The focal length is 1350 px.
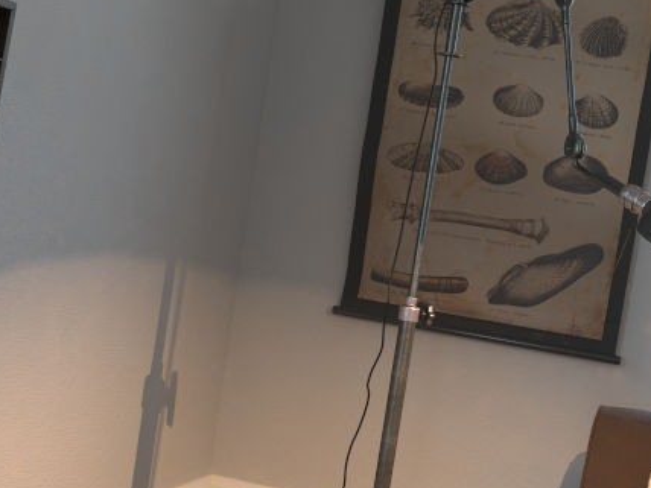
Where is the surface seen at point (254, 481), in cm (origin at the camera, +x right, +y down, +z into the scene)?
(-20, 67, 381)

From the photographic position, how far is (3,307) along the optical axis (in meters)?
2.68

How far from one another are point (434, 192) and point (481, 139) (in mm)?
189

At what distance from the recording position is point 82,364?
3028mm

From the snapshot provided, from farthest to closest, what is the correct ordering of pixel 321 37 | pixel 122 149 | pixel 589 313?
pixel 321 37, pixel 589 313, pixel 122 149

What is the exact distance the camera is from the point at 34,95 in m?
2.67

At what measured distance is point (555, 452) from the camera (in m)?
3.54

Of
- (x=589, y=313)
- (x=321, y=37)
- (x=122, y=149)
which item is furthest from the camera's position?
(x=321, y=37)

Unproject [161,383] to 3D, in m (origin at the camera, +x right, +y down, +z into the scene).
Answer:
(-0.42, 0.36, 3.45)

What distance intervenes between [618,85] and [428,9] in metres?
0.55

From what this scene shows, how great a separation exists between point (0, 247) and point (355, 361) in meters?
1.33

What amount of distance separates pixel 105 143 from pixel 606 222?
131cm

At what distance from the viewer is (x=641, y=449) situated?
113 inches

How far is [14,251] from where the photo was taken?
2688 millimetres

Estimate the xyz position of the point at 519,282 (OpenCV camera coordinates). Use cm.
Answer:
(51, 10, 355)

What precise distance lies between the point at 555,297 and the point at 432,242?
0.36 meters

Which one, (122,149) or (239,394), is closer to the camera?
(122,149)

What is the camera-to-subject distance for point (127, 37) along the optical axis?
2996 millimetres

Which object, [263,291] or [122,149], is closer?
[122,149]

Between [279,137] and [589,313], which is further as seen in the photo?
[279,137]

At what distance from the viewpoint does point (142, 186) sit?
3173 millimetres

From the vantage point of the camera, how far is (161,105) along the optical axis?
10.5 ft

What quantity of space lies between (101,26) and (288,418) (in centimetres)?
136
